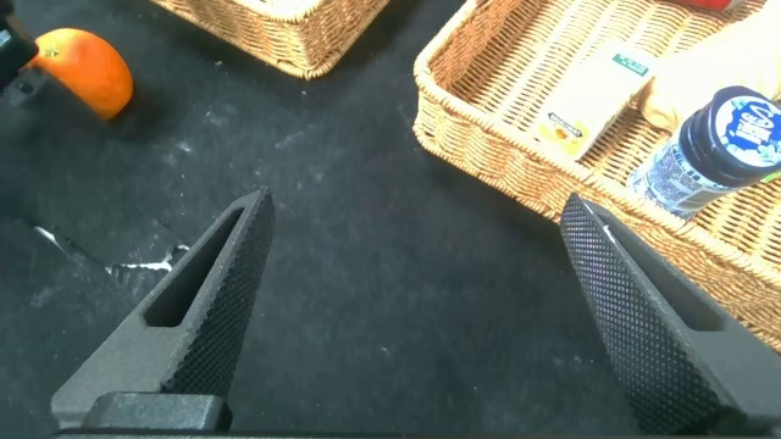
I'm curious how wide the fruit is. about 4.9 centimetres
What is the depth value of the fruit? about 30.7 centimetres
